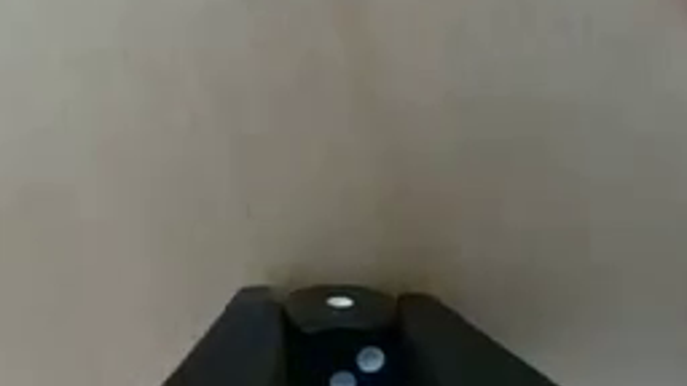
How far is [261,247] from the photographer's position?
0.10 m

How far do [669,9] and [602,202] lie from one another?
0.02 metres

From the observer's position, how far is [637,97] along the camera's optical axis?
0.10m

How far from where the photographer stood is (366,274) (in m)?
0.10

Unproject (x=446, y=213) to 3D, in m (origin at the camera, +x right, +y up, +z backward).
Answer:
(0.011, -0.002, -0.101)

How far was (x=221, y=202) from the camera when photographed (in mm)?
101

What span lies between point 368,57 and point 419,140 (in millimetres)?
11

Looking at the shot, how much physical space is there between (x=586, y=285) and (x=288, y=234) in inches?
1.36

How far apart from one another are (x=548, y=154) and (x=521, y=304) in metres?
0.02

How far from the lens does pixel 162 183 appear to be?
10.1cm

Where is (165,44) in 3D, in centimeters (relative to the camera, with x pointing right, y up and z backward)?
(-2.0, 1.7, -9.7)

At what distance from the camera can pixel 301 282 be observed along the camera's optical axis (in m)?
0.10

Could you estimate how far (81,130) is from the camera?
0.10 m

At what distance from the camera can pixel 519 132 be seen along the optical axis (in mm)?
99

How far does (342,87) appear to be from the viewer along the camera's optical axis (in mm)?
98

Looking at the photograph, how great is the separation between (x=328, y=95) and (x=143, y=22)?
2.3 cm

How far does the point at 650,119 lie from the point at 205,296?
0.05 meters

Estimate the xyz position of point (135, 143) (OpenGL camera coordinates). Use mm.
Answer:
(-24, 6, -100)
